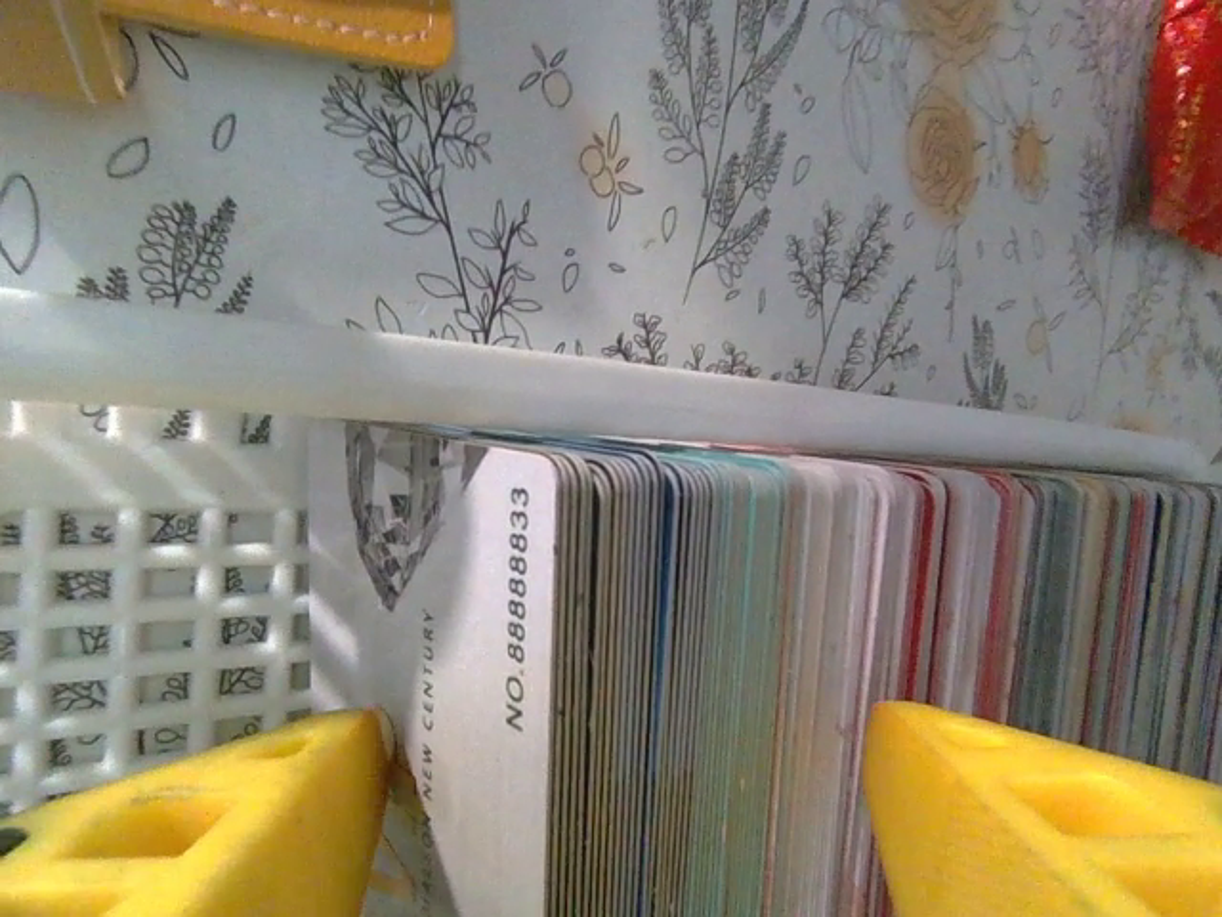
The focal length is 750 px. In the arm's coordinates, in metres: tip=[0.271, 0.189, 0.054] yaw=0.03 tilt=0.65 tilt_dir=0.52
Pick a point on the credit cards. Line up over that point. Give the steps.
Credit cards: pixel (802, 669)
Spot straight below the gripper: (626, 742)
Gap right in the image ≈ 0.015 m
Gap up in the image ≈ 0.011 m
Image right, in the arm's axes = (cos(yaw), sin(yaw)) = (cos(0.03), sin(0.03)) = (1.000, 0.030)
Image up, in the arm's axes = (-sin(yaw), cos(yaw)) = (-0.030, 1.000)
Move = gap right * image right + gap up * image up = 0.015 * (1.000, 0.030) + 0.011 * (-0.030, 1.000) = (0.015, 0.011) m
Target = tip + move = (0.271, 0.189) + (0.015, 0.011) = (0.286, 0.200) m
Distance to move = sqrt(0.015^2 + 0.011^2) = 0.019 m
Already lined up (within 0.02 m)? 0.019 < 0.02, so yes
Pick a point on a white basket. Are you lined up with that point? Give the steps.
White basket: pixel (151, 575)
Spot straight below the gripper: (626, 742)
Gap right in the image ≈ -0.047 m
Gap up in the image ≈ 0.020 m
Image right, in the arm's axes = (cos(yaw), sin(yaw)) = (cos(0.03), sin(0.03)) = (1.000, 0.030)
Image up, in the arm's axes = (-sin(yaw), cos(yaw)) = (-0.030, 1.000)
Move = gap right * image right + gap up * image up = -0.047 * (1.000, 0.030) + 0.020 * (-0.030, 1.000) = (-0.048, 0.019) m
Target = tip + move = (0.271, 0.189) + (-0.048, 0.019) = (0.223, 0.208) m
Distance to move = sqrt((-0.048)^2 + 0.019^2) = 0.052 m
Lined up (within 0.02 m)? 0.052 >= 0.02, so no
